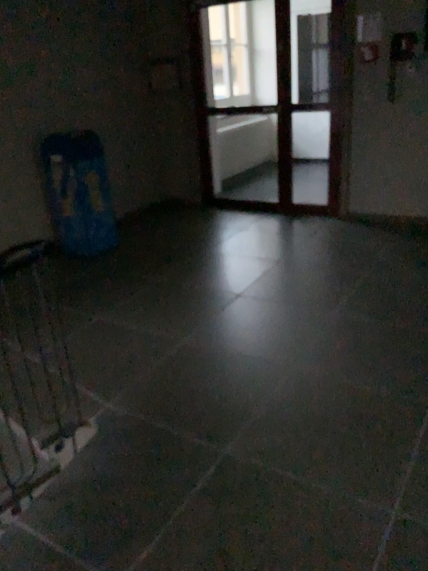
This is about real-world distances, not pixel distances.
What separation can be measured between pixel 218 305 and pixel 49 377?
4.53ft

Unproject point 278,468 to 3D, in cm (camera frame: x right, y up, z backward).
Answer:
(26, -75, -192)

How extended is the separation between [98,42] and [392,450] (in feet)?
15.1

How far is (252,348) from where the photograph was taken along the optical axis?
277 cm

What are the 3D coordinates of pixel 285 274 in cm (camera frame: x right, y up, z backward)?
(55, 4, -367)

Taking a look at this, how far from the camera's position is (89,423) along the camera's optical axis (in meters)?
2.32

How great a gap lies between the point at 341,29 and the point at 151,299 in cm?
299

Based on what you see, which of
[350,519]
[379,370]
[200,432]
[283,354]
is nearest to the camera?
[350,519]

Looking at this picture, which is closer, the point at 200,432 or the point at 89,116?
the point at 200,432

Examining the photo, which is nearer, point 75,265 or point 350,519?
point 350,519

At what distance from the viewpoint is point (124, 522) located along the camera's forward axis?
5.76ft

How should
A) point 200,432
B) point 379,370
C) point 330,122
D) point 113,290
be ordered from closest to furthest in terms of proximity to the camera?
1. point 200,432
2. point 379,370
3. point 113,290
4. point 330,122

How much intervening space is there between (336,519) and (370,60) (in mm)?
3902

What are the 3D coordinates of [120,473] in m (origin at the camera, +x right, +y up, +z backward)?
(-0.38, -0.79, -1.97)

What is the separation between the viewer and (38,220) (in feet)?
14.5

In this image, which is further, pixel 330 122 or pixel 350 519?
pixel 330 122

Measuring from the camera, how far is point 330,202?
16.1 feet

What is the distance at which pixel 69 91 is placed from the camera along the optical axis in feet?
14.9

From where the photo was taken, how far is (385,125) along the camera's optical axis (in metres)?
4.36

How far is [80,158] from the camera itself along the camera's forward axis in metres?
4.12

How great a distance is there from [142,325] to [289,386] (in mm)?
1130

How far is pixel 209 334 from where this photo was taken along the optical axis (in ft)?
9.69

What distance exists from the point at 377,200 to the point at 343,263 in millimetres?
1219
